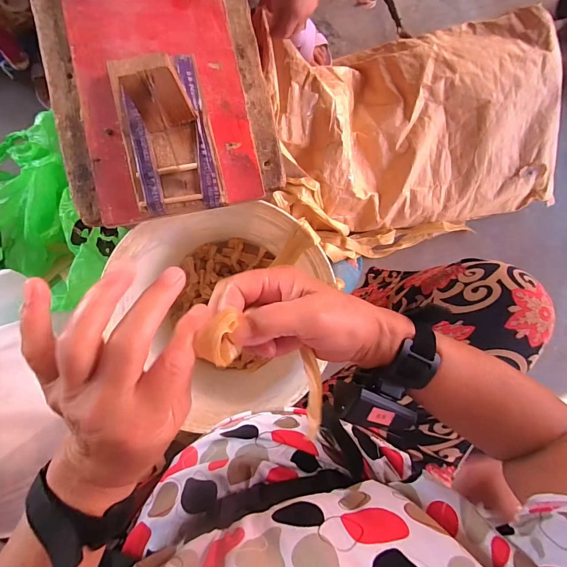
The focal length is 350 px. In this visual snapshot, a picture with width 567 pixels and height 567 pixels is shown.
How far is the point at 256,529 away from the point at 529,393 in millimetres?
245

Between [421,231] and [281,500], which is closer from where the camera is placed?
[281,500]

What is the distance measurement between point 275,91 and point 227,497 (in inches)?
24.61

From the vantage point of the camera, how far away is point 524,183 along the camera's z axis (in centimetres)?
74.6

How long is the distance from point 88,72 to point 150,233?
0.198 metres

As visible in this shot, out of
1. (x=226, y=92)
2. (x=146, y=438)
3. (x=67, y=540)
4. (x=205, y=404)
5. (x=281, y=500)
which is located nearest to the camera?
(x=146, y=438)

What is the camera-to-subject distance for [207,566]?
0.280 m

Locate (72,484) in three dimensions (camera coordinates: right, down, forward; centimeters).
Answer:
(-13.7, 12.9, 24.7)

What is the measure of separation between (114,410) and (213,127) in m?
0.295

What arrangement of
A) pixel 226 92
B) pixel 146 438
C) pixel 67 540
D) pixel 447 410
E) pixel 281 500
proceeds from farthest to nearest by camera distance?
pixel 226 92
pixel 281 500
pixel 447 410
pixel 67 540
pixel 146 438

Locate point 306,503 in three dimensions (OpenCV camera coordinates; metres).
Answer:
(0.022, 0.188, 0.320)

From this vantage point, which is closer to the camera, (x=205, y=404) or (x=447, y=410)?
(x=447, y=410)

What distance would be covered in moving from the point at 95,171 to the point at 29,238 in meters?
0.415

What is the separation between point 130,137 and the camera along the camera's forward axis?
1.127 ft

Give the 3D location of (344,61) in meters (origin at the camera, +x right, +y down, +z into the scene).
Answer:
(0.150, -0.542, 0.802)

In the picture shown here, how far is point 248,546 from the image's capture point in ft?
0.924

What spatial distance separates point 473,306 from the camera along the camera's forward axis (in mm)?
414

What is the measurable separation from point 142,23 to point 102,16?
4.0cm

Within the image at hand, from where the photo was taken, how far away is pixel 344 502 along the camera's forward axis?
0.313m

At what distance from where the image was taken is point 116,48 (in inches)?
14.32

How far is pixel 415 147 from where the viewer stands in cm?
71.3

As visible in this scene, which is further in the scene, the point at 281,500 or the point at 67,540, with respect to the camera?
the point at 281,500

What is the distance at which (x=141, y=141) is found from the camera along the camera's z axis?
1.131 feet
